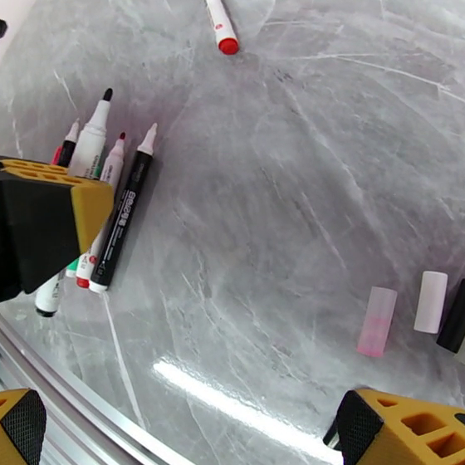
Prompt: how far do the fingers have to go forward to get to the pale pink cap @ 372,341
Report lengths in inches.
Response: Approximately 2.3 in

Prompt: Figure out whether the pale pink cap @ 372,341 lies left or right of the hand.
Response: Right

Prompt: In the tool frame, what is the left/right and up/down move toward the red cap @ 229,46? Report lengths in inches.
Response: 1.1 in to the right and 4.2 in up

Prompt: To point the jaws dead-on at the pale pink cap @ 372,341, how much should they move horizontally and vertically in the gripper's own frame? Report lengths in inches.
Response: 3.6 in to the right and 1.3 in down

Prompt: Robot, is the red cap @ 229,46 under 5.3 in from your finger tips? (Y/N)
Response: N

